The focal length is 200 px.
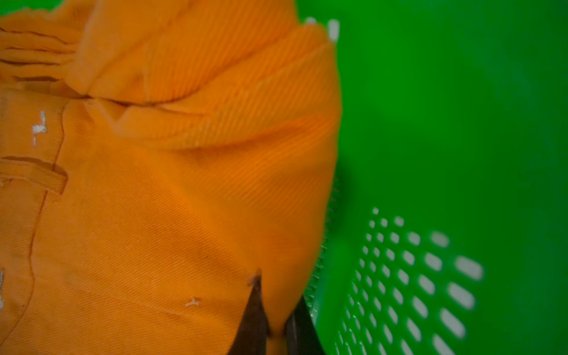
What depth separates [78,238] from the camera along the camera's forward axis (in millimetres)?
114

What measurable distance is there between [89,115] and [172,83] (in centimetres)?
9.7

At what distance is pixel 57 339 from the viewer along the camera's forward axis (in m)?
0.12

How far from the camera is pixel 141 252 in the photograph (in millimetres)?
101

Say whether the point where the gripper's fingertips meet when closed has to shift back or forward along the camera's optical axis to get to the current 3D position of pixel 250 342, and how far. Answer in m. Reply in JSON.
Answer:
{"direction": "back", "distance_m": 0.033}

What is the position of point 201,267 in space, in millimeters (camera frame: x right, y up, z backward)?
(-39, -42, -99)

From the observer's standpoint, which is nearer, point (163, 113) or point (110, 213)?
point (163, 113)

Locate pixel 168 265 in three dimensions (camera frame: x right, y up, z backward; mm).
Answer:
(-55, -41, -99)

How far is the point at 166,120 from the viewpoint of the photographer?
0.203 ft

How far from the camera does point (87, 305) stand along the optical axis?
11.1cm

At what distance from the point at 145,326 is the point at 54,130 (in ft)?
0.39

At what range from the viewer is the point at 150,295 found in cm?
10.1

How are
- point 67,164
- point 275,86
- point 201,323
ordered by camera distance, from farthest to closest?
1. point 67,164
2. point 201,323
3. point 275,86

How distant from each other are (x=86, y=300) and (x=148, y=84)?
4.92 inches

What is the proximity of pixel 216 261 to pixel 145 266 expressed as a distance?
0.119 ft

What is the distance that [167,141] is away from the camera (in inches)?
2.52

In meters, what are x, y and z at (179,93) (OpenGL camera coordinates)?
(-0.030, 0.024, -0.060)

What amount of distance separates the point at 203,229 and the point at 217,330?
47 millimetres

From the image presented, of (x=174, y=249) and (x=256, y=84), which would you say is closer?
(x=256, y=84)

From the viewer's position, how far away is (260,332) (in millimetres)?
67

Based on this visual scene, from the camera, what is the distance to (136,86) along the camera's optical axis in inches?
2.81

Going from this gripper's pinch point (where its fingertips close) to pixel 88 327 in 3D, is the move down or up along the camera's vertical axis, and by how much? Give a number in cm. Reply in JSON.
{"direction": "down", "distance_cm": 2.8}

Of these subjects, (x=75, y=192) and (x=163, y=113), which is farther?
(x=75, y=192)

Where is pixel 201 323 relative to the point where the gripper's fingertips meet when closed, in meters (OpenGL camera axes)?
(-0.040, -0.017, -0.004)

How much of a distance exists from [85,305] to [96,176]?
6.8 cm

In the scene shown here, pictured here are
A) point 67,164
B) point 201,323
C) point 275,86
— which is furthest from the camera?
point 67,164

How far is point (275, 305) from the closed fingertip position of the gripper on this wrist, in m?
0.02
